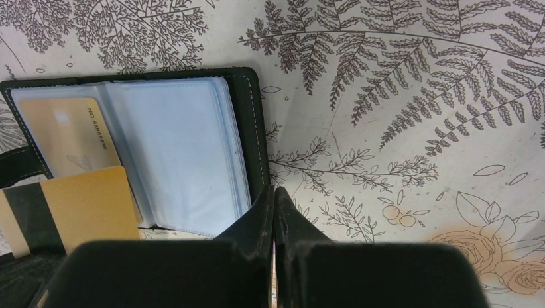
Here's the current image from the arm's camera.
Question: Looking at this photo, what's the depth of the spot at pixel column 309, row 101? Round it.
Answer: 14 cm

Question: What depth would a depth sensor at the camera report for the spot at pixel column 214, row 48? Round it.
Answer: 13 cm

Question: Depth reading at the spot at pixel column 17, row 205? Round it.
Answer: 13 cm

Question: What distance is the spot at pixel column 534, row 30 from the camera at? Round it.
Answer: 10 cm

